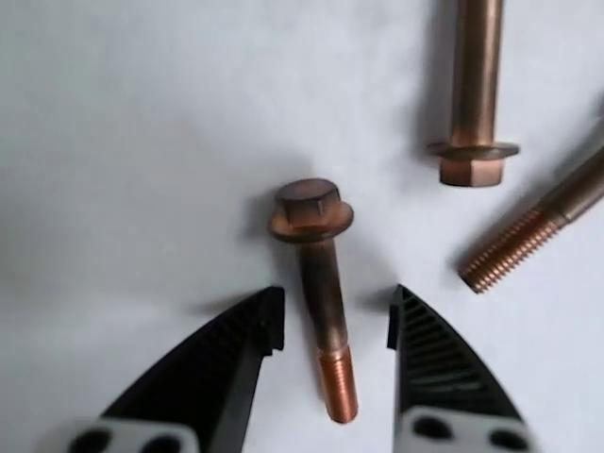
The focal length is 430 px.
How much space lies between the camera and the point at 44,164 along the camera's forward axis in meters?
0.102

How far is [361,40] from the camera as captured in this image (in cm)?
9.9

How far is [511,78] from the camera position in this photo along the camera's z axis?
10.5cm

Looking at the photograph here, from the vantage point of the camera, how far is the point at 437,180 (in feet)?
0.367

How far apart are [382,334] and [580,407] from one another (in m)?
0.077

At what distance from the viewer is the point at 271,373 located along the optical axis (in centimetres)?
12.7

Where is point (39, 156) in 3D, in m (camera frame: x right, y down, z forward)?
(-0.062, -0.017, 0.101)

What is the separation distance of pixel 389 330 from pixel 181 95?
0.080m

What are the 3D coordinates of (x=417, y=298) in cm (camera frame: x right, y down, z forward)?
(3.1, 1.9, 11.5)

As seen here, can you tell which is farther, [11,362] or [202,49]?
[11,362]

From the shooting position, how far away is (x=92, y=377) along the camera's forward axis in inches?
4.78

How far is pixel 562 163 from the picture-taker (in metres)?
0.114

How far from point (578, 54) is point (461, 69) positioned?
0.114 feet

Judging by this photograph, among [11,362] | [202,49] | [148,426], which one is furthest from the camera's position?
[11,362]

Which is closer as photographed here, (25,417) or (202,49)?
(202,49)

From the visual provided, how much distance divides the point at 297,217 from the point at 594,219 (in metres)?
0.086

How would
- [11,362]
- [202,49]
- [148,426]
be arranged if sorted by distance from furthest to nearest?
1. [11,362]
2. [202,49]
3. [148,426]

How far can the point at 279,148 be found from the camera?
106mm

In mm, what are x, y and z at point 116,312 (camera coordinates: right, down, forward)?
(-50, 23, 116)

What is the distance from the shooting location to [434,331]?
3.99 inches

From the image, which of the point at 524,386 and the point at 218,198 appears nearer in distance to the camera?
the point at 218,198

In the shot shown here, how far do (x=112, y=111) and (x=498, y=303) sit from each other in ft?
0.381

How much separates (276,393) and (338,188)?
0.066m
